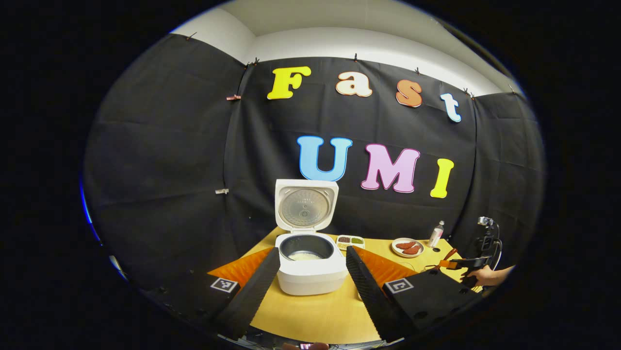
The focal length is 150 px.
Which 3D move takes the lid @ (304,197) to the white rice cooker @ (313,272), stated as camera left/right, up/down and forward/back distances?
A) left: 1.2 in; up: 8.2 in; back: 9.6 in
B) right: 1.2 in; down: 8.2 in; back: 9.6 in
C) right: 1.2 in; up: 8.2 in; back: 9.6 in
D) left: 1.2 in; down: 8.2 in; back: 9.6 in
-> B) right: 1.2 in; down: 8.2 in; back: 9.6 in
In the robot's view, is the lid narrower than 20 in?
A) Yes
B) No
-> A) Yes
